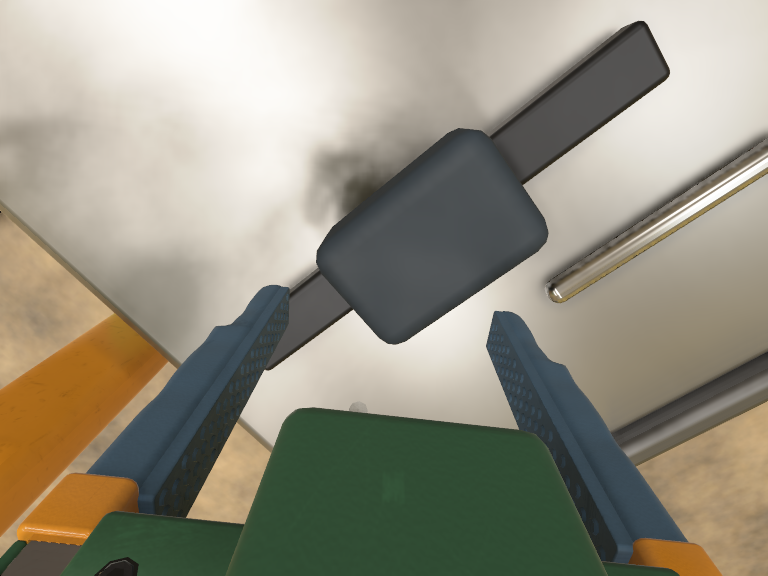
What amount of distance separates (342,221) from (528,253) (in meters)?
0.08

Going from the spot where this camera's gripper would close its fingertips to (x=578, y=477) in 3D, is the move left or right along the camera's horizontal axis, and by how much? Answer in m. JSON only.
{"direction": "right", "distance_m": 0.039}

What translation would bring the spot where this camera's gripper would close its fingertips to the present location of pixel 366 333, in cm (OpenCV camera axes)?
(-1.3, 1.7, 9.2)

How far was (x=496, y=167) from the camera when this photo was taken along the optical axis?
0.522 ft

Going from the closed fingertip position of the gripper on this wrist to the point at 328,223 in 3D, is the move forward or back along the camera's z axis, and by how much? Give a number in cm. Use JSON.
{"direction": "forward", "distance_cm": 6.7}

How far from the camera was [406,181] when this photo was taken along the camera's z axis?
165mm

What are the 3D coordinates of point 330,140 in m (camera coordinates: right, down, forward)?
(-0.028, -0.077, 0.219)

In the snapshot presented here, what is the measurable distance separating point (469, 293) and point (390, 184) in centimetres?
5.8

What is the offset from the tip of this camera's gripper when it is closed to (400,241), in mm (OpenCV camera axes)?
(4, -31, 1)

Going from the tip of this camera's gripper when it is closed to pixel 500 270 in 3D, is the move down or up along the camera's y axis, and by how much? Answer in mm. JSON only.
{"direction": "up", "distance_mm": 19}

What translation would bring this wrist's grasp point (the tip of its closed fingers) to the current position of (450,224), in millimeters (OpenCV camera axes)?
(24, -37, -2)

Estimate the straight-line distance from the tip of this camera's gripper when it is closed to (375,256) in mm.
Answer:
26

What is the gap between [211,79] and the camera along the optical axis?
0.688 ft

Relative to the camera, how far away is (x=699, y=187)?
0.21m

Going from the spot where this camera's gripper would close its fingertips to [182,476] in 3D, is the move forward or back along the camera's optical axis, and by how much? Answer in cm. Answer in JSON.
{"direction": "back", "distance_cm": 8.6}

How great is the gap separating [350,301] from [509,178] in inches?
3.25

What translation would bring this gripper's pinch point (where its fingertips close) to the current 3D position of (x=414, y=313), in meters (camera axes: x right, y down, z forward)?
(0.011, -0.001, 0.013)

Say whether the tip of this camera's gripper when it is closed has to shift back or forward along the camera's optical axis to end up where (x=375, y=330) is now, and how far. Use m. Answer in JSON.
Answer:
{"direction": "forward", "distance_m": 0.020}

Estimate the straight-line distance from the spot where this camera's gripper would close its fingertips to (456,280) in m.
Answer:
0.03

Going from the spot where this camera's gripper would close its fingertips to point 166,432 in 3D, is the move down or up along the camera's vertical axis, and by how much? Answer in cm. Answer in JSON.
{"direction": "down", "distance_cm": 1.8}
